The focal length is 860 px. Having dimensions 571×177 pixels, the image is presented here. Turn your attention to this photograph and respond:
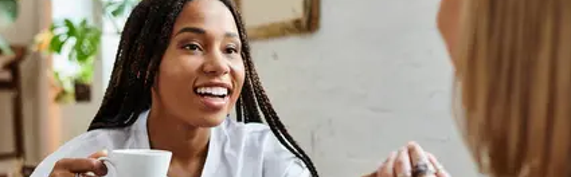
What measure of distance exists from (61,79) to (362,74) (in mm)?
3340

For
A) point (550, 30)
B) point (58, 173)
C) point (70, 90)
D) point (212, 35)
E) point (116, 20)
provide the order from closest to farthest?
point (550, 30), point (58, 173), point (212, 35), point (116, 20), point (70, 90)

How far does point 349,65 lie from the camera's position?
74.0 inches

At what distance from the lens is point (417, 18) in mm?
1640

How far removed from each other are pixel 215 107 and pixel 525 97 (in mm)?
697

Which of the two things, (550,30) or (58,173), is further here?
(58,173)

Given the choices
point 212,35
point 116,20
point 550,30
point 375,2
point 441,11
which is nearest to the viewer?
point 550,30

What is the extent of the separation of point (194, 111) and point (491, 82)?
2.24 feet

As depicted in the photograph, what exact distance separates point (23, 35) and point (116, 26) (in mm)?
2761

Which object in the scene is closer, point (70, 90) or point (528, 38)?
point (528, 38)

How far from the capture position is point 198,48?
129 centimetres

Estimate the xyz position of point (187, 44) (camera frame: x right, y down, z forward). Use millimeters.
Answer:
(-147, -65, 1287)

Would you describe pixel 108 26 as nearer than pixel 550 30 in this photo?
No

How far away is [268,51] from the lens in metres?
2.30

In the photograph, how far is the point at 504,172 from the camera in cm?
67

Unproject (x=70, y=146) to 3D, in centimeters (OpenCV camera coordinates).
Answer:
(-33, 9, 133)

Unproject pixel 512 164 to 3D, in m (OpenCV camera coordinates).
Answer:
(0.17, 0.06, 0.65)

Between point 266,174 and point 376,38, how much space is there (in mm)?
523

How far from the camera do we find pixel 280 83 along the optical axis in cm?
223

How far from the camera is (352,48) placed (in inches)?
73.5

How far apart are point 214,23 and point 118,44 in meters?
0.19

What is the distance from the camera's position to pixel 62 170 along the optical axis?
1.08 m

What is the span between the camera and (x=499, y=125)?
2.11 ft
